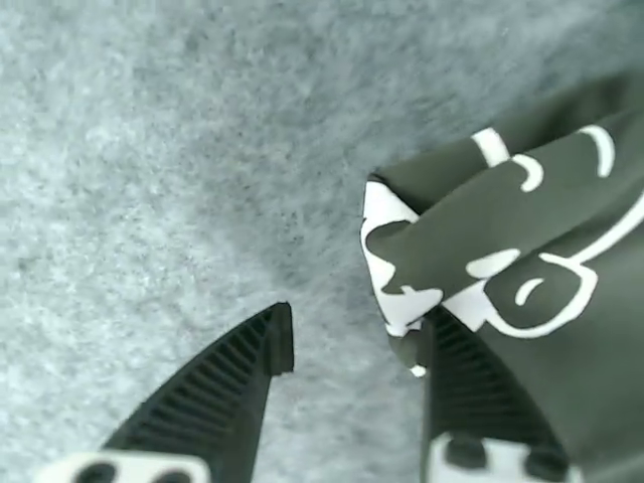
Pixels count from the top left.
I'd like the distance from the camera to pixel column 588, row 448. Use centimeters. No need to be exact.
14 cm.

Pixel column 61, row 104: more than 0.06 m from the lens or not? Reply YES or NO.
YES.

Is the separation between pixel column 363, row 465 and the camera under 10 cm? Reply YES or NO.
NO.

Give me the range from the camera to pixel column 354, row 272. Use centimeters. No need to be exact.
13 cm.

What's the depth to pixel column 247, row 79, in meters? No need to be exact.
0.11 m.

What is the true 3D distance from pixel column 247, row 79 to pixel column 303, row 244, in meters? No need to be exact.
0.05 m.

